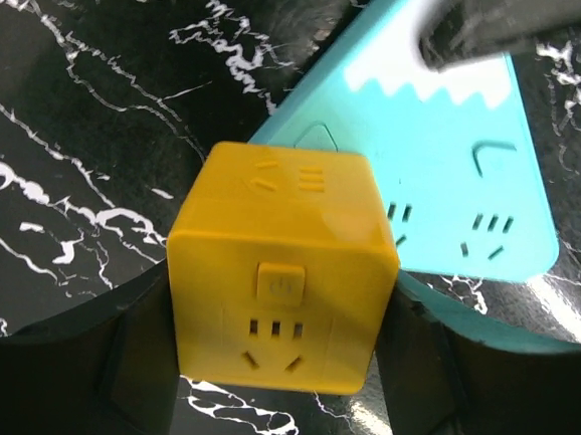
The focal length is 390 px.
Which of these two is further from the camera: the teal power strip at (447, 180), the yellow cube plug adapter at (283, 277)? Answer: the teal power strip
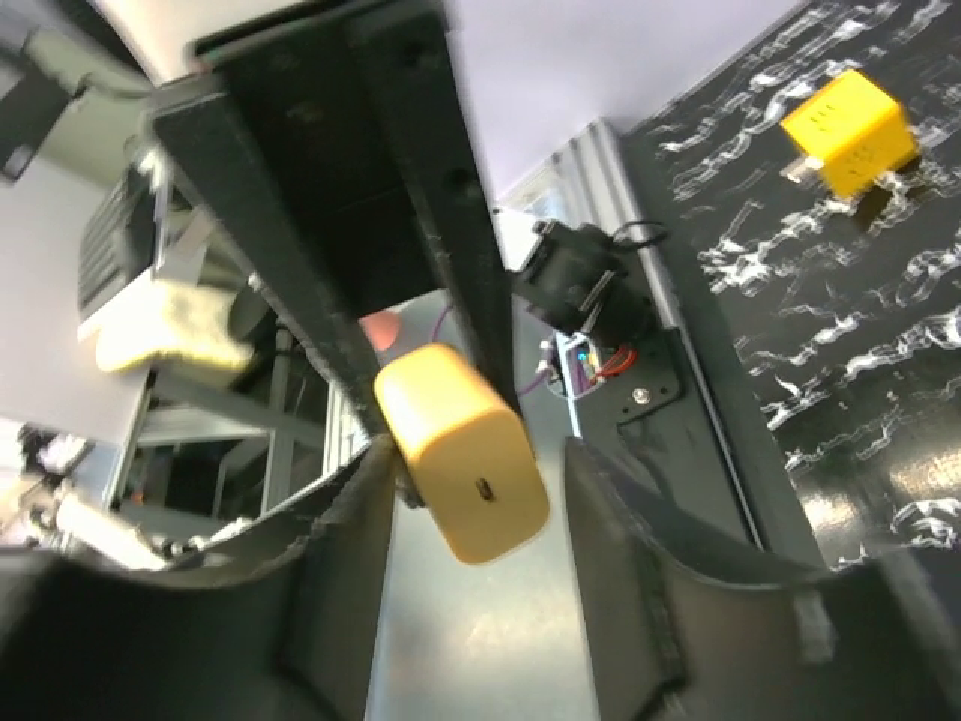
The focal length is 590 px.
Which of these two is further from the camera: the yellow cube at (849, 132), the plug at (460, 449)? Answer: the yellow cube
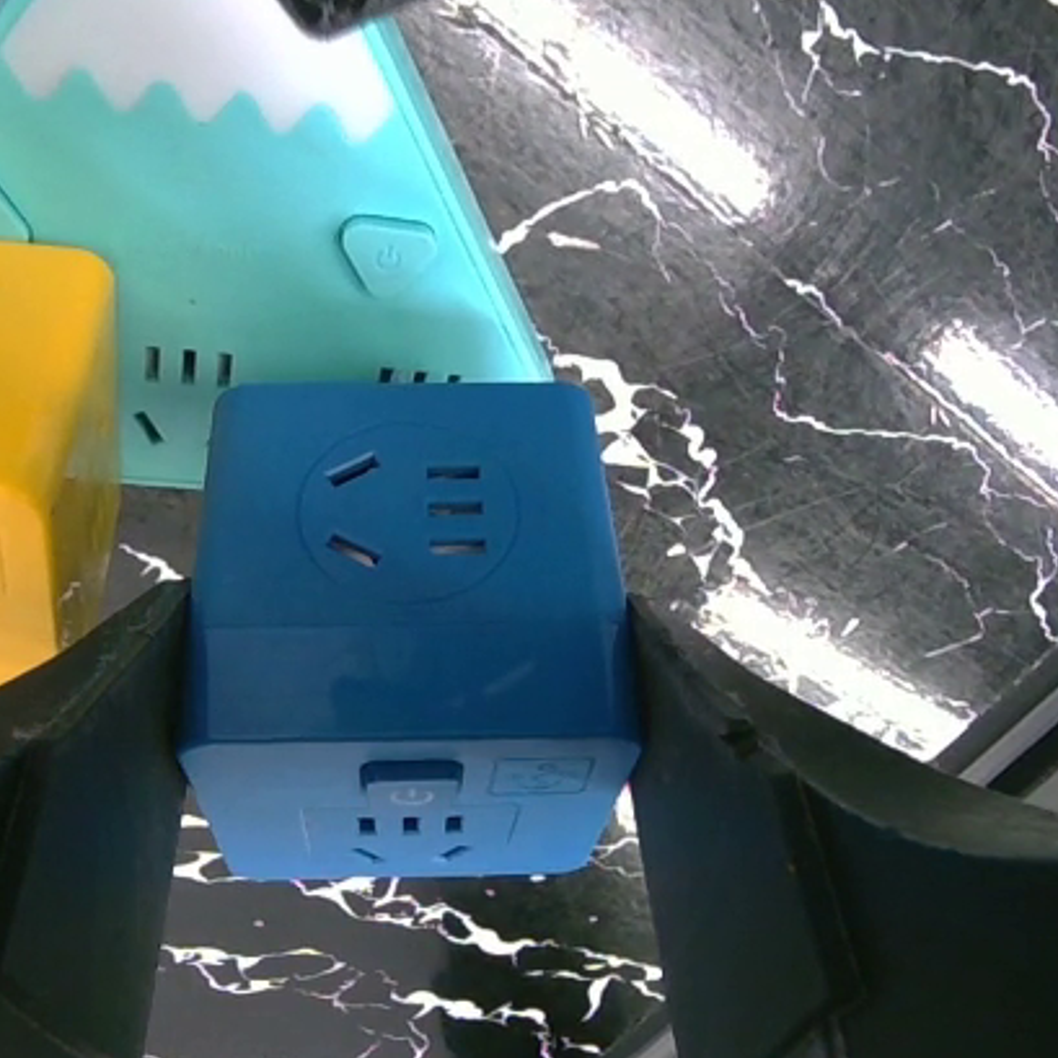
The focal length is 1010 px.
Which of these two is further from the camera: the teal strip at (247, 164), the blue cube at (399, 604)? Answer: the teal strip
